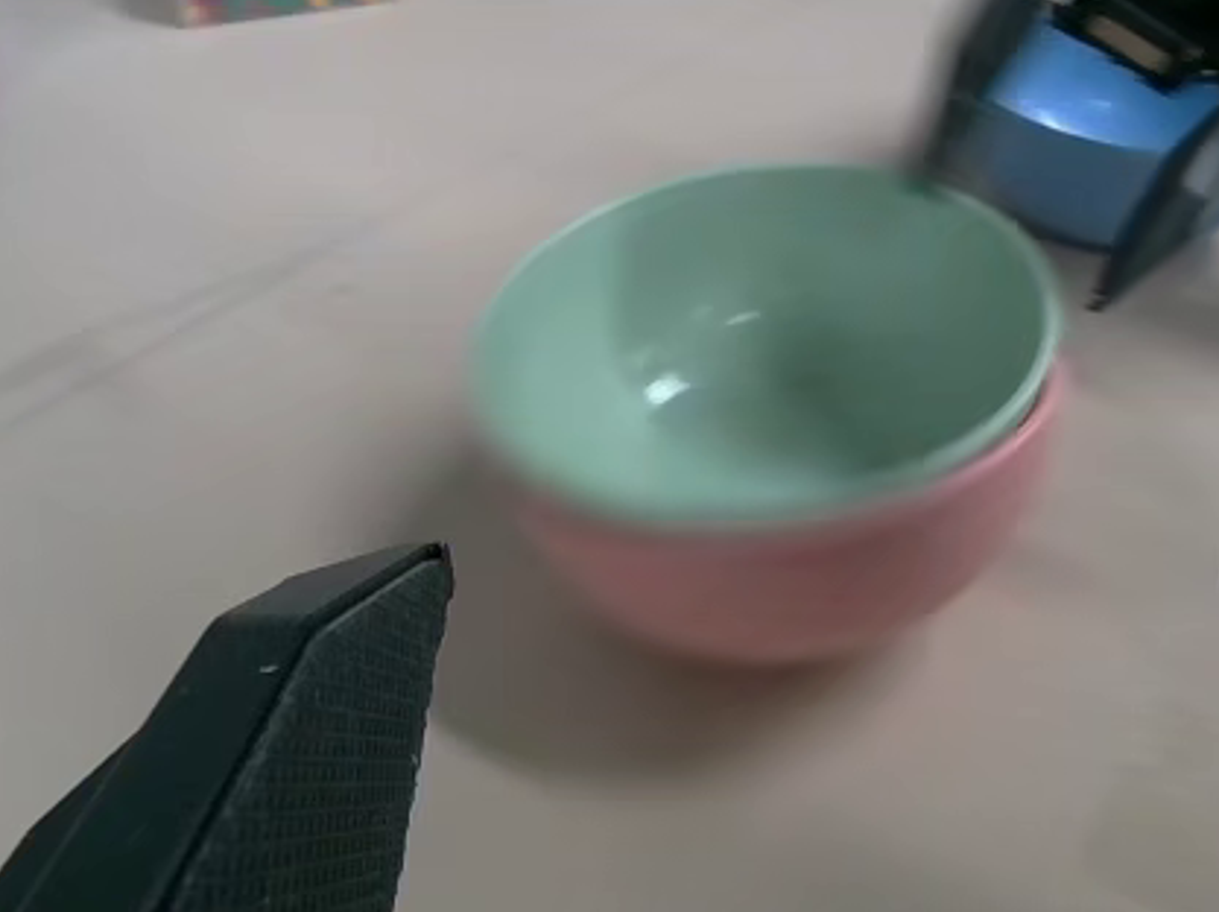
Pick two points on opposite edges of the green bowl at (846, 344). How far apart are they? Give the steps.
Real span: about 12.9 cm
Edges: (477, 344), (1056, 344)
Apparent span = 1056 - 477 = 579 px
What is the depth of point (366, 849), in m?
0.080
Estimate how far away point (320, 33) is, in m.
0.577
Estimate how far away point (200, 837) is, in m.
0.060
